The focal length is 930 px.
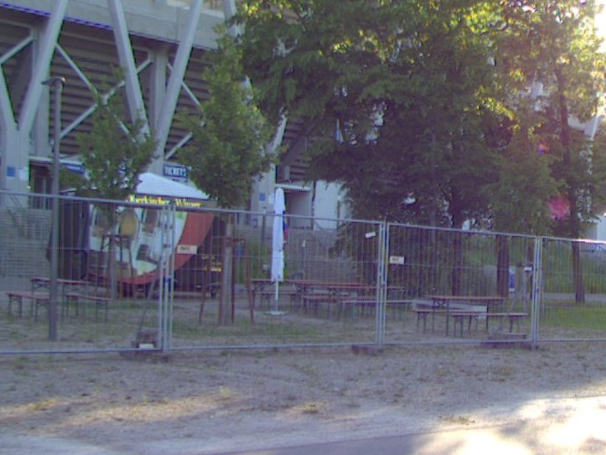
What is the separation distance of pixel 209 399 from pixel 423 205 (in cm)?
2320

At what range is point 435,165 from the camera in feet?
96.9

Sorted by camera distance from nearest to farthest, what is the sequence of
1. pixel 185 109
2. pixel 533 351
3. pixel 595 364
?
pixel 595 364
pixel 533 351
pixel 185 109

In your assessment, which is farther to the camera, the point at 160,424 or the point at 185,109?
the point at 185,109

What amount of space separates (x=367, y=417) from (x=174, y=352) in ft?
17.5

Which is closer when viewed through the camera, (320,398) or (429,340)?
(320,398)

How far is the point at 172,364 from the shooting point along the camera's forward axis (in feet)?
38.0

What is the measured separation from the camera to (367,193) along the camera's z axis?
3053 cm

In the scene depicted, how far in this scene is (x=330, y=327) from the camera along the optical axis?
1917cm

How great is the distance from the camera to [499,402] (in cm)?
954

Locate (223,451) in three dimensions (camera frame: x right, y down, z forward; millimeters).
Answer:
(-568, 1585, 6841)

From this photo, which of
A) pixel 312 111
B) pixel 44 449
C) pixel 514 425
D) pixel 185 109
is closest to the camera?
pixel 44 449

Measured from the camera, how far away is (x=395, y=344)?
15.5 meters

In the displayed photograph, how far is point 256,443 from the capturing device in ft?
23.7

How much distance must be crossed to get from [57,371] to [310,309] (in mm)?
13528

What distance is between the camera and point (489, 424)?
8.23 meters

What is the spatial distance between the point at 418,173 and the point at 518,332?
11.1m

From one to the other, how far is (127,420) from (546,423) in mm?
3750

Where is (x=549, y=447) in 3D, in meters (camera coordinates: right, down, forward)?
(1.98, 1.70, 7.19)

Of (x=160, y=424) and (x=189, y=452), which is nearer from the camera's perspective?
(x=189, y=452)

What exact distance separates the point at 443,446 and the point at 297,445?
1.15m

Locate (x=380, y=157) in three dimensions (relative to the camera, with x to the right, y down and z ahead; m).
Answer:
(2.54, -2.13, 29.98)

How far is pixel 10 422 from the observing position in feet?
25.3
